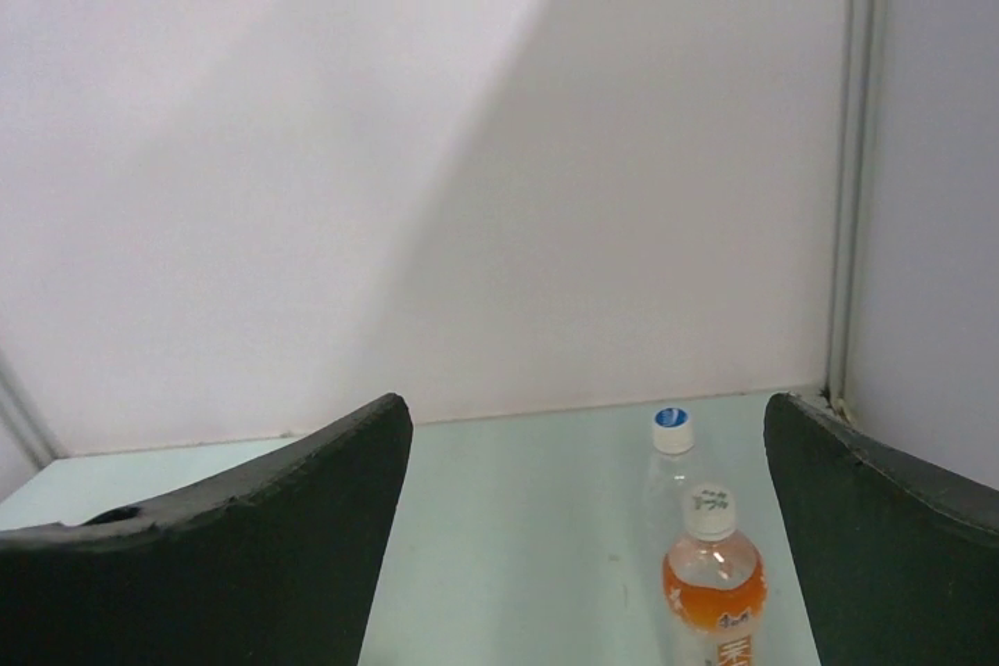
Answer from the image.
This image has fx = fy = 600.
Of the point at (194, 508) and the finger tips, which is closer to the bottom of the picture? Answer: The point at (194, 508) is closer to the bottom edge than the finger tips.
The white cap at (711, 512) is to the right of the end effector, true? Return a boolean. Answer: true
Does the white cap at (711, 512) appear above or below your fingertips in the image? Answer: The white cap at (711, 512) appears below the fingertips in the image.
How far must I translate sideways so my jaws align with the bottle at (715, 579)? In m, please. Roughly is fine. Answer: 0.07 meters right, approximately.
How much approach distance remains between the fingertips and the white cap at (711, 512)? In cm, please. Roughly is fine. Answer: The white cap at (711, 512) is 5 centimeters ahead.
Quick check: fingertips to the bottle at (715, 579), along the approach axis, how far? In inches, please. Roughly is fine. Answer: Still 1 inch.
